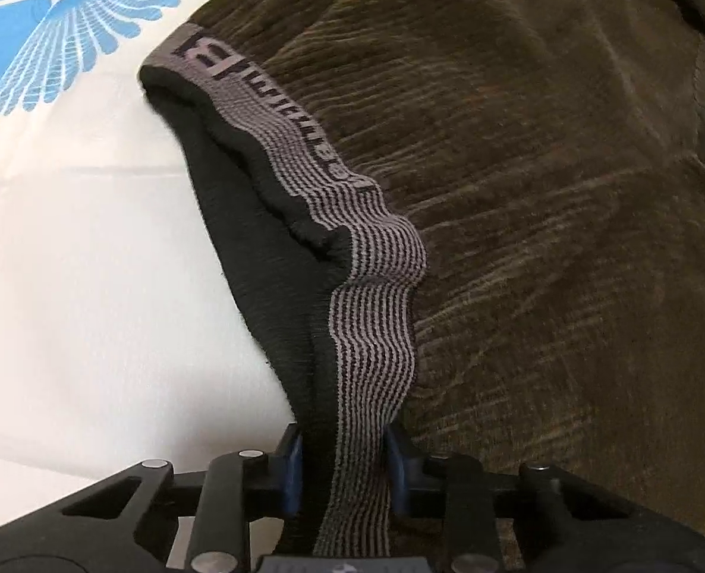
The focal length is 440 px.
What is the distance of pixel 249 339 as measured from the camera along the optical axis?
183 millimetres

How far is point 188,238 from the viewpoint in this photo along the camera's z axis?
0.642 ft

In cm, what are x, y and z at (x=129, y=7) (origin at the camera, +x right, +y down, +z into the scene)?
(-16.3, -21.2, 25.2)

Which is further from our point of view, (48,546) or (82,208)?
(82,208)

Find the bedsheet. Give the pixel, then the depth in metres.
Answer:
[33, 287], 0.180 metres

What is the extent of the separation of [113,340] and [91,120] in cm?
13.7

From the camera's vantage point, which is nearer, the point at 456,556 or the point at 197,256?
the point at 456,556

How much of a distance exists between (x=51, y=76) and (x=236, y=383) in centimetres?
24.6

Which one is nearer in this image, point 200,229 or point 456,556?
point 456,556

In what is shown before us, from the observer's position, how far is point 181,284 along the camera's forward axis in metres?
0.188

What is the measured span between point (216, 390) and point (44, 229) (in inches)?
5.09

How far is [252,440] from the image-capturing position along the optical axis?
6.70 inches

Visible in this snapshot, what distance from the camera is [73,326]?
0.578 ft

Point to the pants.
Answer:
[567,228]

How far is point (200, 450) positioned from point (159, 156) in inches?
5.77

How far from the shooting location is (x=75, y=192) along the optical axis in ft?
0.651

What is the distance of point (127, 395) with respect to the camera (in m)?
0.169

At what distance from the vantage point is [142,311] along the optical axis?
0.597 ft

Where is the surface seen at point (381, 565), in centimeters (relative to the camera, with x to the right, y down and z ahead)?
(0.5, 4.3, 5.9)
